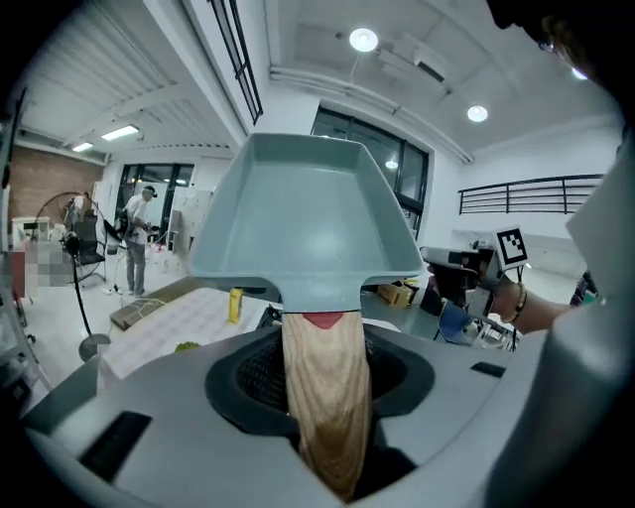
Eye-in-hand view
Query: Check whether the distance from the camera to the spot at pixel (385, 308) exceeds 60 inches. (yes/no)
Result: Yes.
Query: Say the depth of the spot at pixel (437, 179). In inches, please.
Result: 149.4 inches.
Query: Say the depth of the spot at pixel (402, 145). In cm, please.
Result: 381.7 centimetres.
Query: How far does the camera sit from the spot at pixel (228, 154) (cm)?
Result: 279.0 centimetres.
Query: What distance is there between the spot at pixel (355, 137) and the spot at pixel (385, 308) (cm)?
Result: 462.7 centimetres.
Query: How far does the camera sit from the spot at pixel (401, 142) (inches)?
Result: 150.4 inches.
